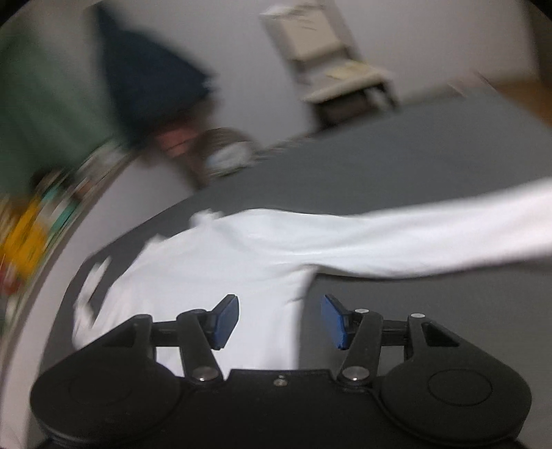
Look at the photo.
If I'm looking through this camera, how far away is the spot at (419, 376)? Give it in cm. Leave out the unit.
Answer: 5.2
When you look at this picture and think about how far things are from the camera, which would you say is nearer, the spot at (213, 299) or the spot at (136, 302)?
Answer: spot at (213, 299)
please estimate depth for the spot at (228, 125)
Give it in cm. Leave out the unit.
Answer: 166.9
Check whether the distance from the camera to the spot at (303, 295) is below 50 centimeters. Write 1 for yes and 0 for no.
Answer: 1
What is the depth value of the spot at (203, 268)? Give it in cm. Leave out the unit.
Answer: 37.4
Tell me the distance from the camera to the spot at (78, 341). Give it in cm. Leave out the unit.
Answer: 37.1
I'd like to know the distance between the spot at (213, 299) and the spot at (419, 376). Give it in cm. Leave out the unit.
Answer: 29.8
